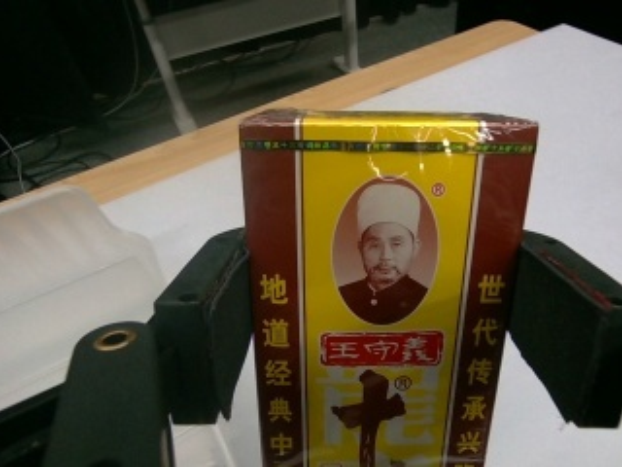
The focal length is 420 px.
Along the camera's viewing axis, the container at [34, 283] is 25.4cm out.
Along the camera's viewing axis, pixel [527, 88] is 41.3cm out.
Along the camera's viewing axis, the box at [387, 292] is 8.7cm out.
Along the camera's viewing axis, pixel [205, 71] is 184.1cm out.
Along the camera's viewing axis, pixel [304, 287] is 8.7cm out.
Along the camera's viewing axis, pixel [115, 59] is 152.3cm out.
